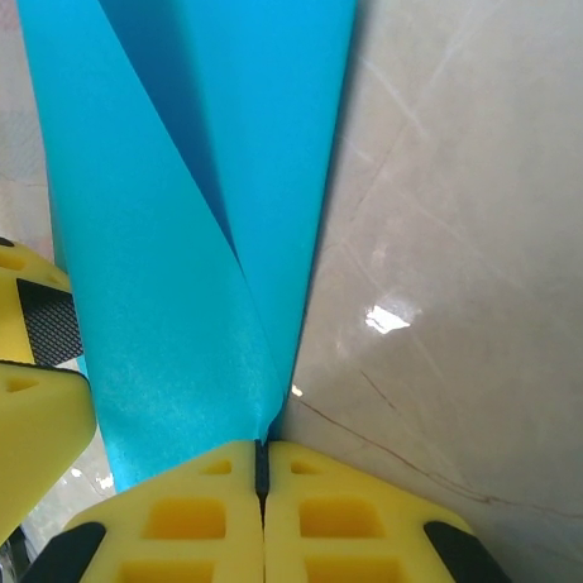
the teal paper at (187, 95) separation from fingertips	6.7 centimetres
